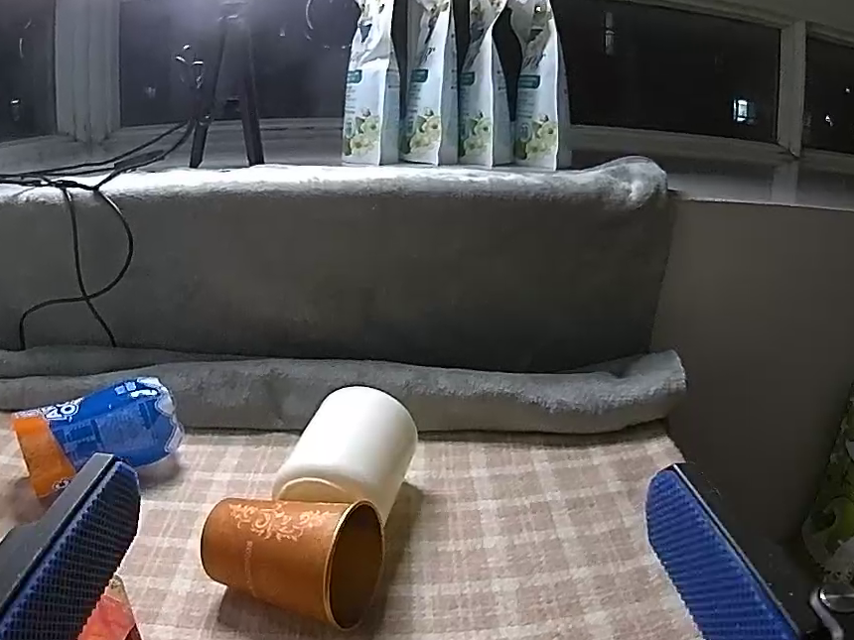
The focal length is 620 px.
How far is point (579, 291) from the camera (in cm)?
50.4
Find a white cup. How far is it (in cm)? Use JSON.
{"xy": [355, 448], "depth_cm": 35.1}
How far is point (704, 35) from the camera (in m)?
1.162
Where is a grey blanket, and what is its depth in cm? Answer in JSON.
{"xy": [272, 395], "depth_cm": 48.6}
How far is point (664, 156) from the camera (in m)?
1.238
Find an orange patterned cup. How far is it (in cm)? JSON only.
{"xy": [305, 556], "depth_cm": 27.4}
